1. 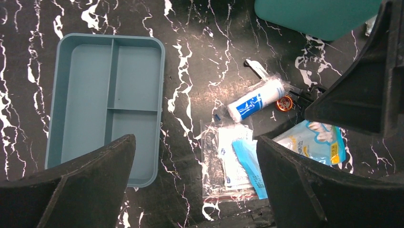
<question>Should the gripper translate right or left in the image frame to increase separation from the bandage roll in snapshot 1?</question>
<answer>left</answer>
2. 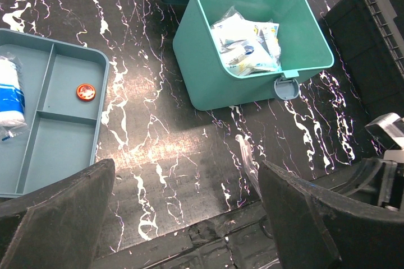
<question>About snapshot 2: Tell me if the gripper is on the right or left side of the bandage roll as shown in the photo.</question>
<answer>right</answer>
